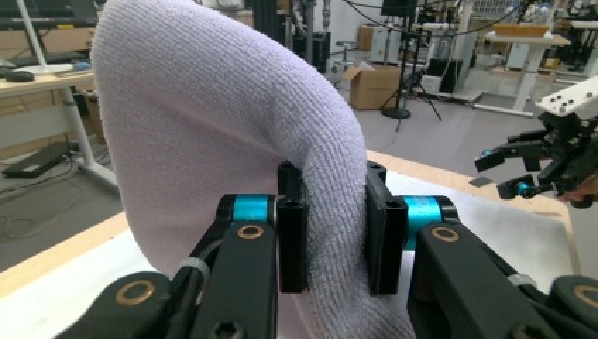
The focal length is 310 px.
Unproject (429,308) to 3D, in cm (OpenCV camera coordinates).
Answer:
(3.1, 3.3, 7.2)

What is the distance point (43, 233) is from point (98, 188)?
0.383 metres

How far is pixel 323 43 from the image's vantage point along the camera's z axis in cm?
397.8

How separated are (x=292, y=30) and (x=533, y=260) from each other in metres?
3.763

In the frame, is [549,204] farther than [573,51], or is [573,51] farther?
[573,51]

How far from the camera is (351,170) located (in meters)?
0.087

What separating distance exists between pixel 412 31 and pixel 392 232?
373.2cm

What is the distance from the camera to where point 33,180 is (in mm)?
1760

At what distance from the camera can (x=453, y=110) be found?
293.4 cm

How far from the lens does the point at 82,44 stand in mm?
2126

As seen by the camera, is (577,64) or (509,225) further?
(577,64)

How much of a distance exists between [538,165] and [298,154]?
466 mm

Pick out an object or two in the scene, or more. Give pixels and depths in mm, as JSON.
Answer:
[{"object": "towel", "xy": [212, 106], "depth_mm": 93}]

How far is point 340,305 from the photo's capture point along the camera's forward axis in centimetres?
8.1

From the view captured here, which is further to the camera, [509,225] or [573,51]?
[573,51]

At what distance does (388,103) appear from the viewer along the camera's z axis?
2.916 metres

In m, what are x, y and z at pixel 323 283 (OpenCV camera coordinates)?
(0.007, 0.030, 0.082)

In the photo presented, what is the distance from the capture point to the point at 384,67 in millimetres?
2969
